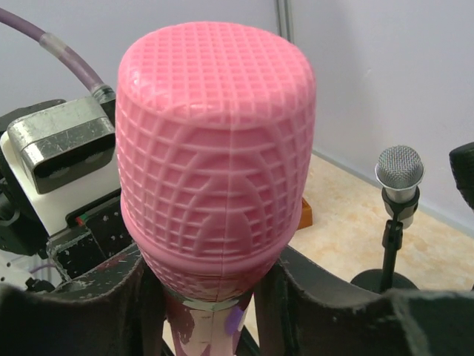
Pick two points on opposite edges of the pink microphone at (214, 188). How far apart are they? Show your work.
Physical size ≈ 4.2 cm
Opposite edges: (122, 188), (303, 188)
Size in pixels = 303 - 122 = 181 px
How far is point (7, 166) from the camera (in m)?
0.225
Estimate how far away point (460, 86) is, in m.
0.540
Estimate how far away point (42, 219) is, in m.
0.167
